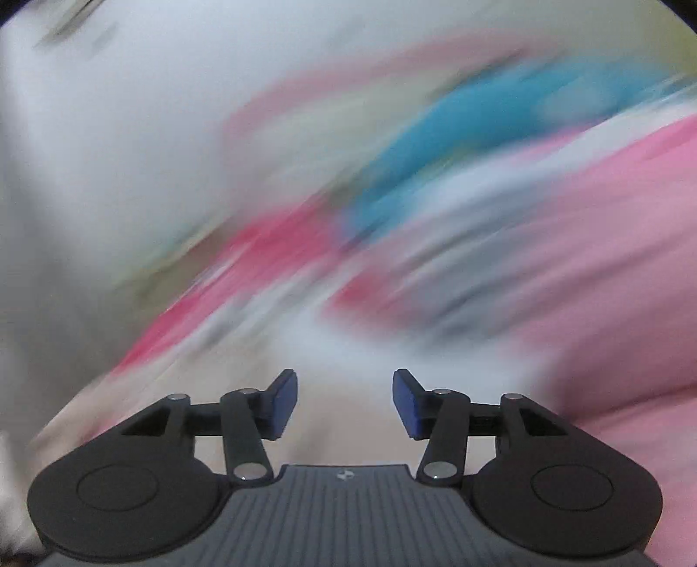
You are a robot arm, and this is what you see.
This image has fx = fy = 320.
How far does the camera sit from point (234, 458) (m)? Just the number.
0.062
How far does the camera sit from point (235, 78) (m)? Just the number.
1.114
How far does the camera sit from point (294, 450) (m)? Just the number.
0.348
How far does the camera sit from point (372, 363) (m)? Just the number.
0.418
